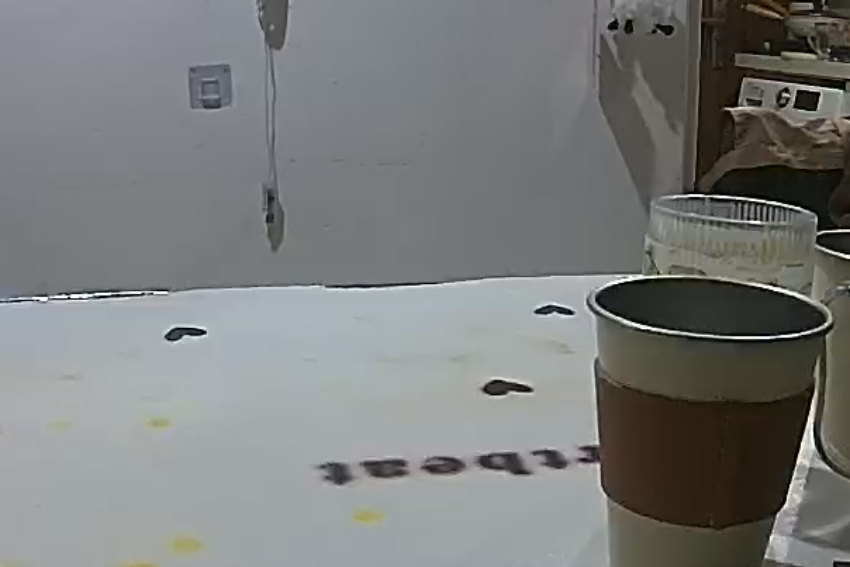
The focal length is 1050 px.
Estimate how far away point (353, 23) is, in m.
1.33
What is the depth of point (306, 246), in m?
1.39
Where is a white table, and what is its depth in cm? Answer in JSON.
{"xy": [234, 472], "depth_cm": 46.6}
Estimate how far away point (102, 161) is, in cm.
131.3
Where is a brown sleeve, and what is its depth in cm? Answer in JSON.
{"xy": [705, 441], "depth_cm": 32.3}
